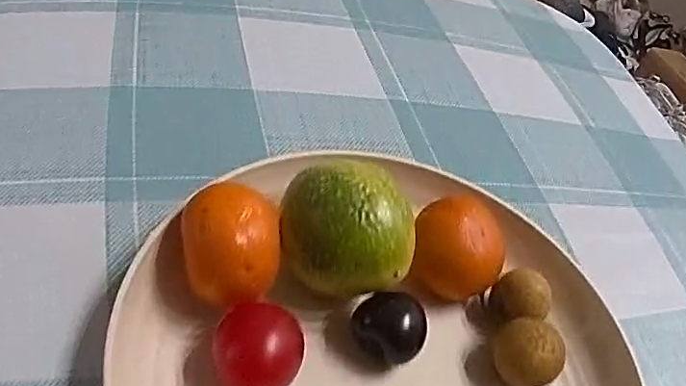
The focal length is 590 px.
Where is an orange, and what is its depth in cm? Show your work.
Pixel: (231, 242)
Endpoints: (226, 180), (234, 303)
Size in the image = √((234 - 226)² + (303 - 180)²) = 123 px
Physical size ≈ 4.3 cm
Distance = focal length × physical size / size in the image = 590 × 4.3 / 123 = 20.6 cm
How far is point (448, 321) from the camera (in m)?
0.263
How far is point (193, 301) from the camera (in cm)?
21.4
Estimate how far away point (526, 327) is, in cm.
24.3
